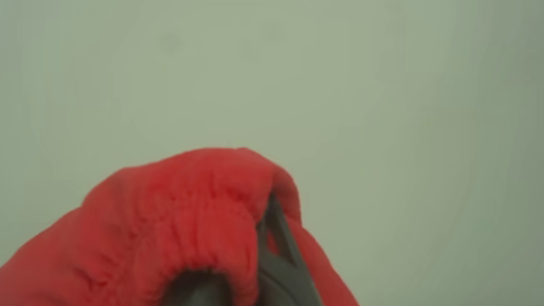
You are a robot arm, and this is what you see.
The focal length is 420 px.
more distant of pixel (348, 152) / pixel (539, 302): Pixel (539, 302).
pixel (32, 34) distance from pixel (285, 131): 33.2 cm.
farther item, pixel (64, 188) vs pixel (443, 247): Pixel (443, 247).
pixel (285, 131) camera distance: 57.0 cm.
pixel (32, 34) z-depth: 49.4 cm.
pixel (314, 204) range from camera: 59.7 cm.
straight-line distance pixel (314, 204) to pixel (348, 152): 8.9 cm.
